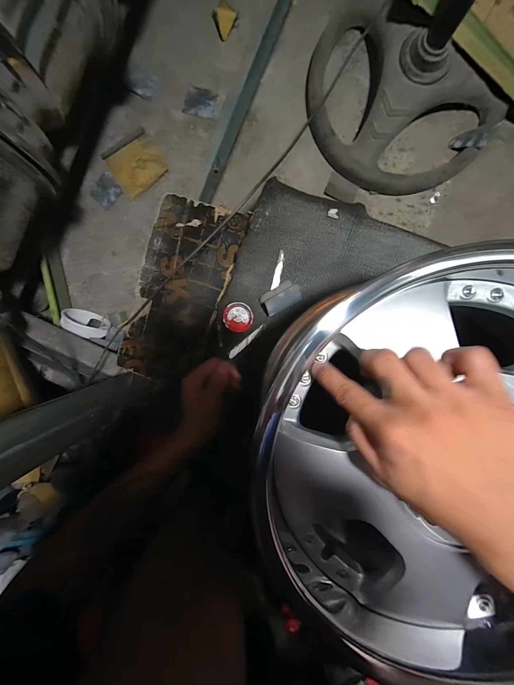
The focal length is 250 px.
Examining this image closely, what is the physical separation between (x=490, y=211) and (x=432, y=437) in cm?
68.5

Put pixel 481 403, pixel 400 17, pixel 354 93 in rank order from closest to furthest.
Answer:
1. pixel 481 403
2. pixel 400 17
3. pixel 354 93

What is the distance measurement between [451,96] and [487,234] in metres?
0.286

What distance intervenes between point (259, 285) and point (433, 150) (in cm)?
54.1

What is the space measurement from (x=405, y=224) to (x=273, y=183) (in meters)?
0.364

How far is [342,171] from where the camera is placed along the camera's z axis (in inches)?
21.63

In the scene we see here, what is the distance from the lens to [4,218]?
0.329 meters

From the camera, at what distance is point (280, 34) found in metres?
0.540

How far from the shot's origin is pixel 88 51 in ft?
1.151

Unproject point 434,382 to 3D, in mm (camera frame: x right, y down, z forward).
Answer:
(121, 27, 170)

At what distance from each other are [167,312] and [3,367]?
24.2cm

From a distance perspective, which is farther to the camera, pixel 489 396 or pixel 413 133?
pixel 413 133

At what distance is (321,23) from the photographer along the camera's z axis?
543 mm

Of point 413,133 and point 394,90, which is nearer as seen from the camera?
point 394,90

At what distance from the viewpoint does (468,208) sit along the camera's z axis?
0.566 m

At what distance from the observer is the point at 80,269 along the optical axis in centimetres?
58.7

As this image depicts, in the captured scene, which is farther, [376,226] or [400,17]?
[400,17]

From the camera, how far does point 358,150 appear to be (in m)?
0.530

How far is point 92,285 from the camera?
0.594m

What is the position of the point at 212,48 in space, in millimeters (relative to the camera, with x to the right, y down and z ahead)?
(-101, -671, 570)

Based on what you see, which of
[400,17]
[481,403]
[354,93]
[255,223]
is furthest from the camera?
[354,93]

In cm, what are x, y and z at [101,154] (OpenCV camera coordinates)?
(-35.3, -42.7, 56.8)

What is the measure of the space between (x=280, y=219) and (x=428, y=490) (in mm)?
366
